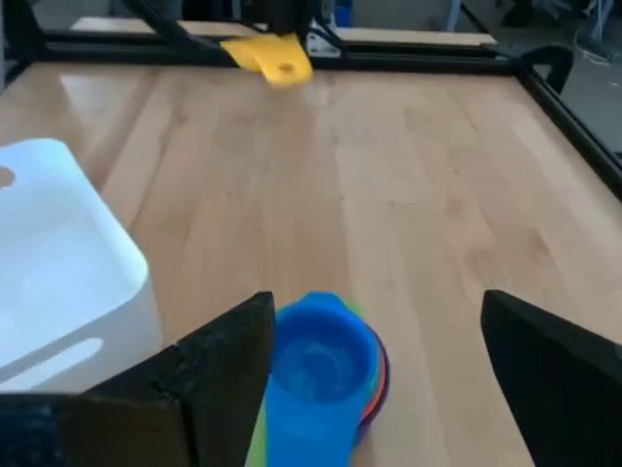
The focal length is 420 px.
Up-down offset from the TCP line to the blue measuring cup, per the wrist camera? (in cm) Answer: Down by 9.4 cm.
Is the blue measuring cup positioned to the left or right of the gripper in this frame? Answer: Left.
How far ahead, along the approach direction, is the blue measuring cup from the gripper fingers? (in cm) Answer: ~10.8 cm.
